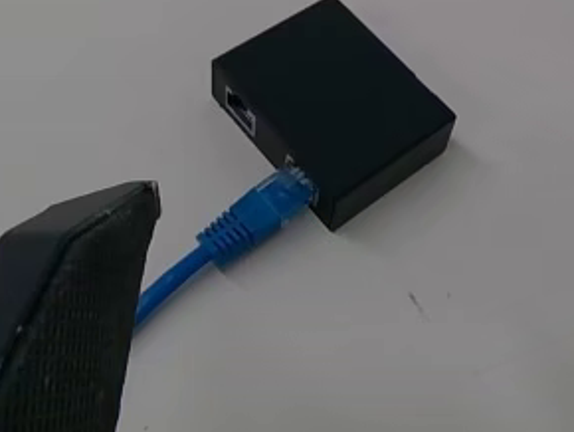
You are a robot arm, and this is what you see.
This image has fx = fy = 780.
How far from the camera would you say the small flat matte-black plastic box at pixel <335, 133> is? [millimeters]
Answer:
About 194 mm from the camera.
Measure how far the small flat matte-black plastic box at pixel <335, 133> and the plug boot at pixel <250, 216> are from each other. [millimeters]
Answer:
It comes to 29 mm.
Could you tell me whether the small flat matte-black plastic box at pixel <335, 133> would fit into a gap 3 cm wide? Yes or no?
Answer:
No.
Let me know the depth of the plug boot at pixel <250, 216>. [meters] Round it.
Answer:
It's 0.19 m away.
